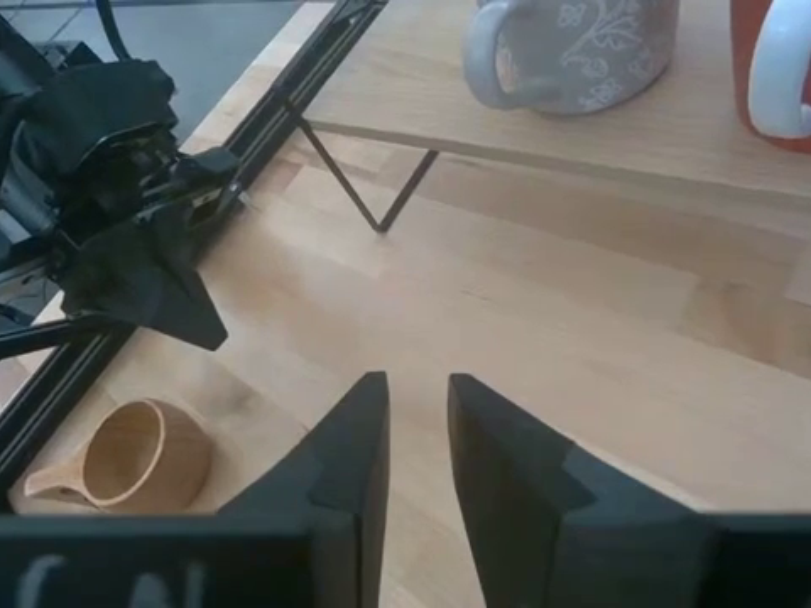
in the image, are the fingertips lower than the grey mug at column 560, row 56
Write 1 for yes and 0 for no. 1.
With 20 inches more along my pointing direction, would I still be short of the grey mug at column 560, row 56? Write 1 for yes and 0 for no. 0
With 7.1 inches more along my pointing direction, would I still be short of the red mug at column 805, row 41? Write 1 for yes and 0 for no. 0
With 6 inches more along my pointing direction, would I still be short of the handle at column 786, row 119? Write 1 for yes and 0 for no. 0
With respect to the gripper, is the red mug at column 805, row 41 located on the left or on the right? I'm going with right.
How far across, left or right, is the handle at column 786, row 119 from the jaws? 12.8 centimetres to the right or so.
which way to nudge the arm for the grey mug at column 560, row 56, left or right Right, I think.
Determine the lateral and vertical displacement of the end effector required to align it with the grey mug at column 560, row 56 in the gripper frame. The gripper should go 7.5 centimetres to the right and 7.5 centimetres up.
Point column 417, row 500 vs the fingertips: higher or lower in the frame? In the frame, point column 417, row 500 appears lower than the fingertips.
